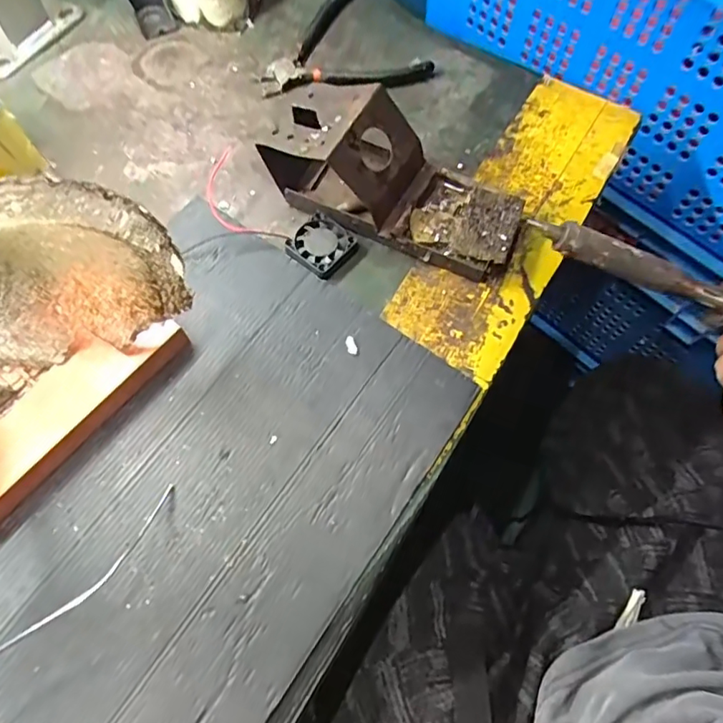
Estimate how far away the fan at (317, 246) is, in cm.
39.8
